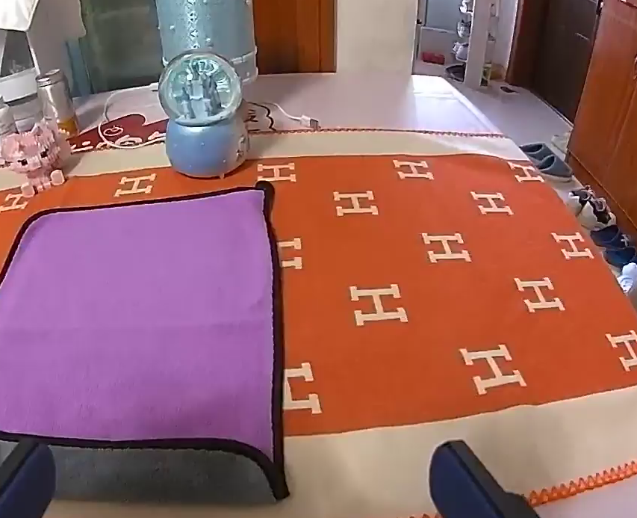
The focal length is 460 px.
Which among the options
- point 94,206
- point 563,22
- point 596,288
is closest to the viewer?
point 596,288

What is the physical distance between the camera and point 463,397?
13.25 inches

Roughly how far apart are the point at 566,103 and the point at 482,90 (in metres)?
0.599

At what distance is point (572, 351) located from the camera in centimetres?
37.4

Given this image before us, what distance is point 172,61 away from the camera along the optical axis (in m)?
0.469

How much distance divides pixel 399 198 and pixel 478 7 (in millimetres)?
2770

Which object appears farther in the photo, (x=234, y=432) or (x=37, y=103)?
(x=37, y=103)

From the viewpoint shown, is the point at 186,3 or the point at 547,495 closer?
the point at 547,495

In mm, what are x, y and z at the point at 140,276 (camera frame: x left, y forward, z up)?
(166, 405, -15)

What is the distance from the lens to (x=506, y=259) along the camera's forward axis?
0.459 metres

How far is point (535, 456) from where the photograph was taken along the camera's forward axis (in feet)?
0.982

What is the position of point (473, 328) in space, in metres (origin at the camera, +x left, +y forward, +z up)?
(-0.140, 0.388, -0.058)

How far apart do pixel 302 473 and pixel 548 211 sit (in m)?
0.445

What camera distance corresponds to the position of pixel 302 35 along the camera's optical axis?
2.605ft

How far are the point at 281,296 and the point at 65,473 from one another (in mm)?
232

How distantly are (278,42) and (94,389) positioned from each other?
0.717 m

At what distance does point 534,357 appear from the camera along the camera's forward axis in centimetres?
36.7

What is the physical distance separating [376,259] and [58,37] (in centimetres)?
66.5

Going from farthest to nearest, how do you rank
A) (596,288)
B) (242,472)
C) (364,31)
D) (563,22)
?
(563,22)
(364,31)
(596,288)
(242,472)

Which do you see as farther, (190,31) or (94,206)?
(190,31)

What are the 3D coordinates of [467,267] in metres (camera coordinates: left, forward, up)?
(-0.150, 0.445, -0.006)

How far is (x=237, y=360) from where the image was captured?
346 mm

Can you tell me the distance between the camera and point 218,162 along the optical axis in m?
0.520
